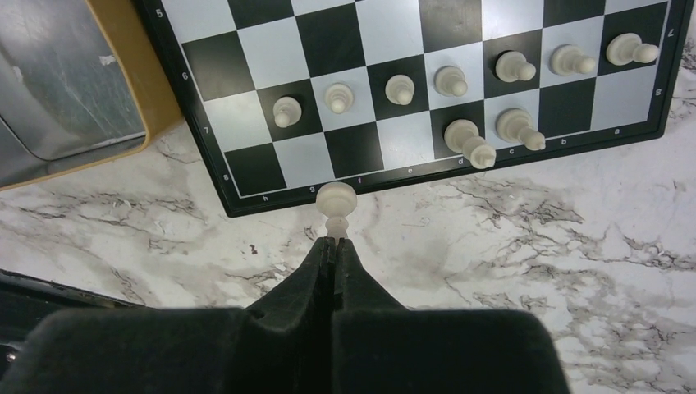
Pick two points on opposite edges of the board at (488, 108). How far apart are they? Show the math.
True span ≈ 28.3 cm
Edge pixels: (182, 108), (668, 108)
Apparent span = 668 - 182 = 486 px
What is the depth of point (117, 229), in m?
0.263
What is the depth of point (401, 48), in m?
0.190
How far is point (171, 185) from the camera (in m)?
0.246
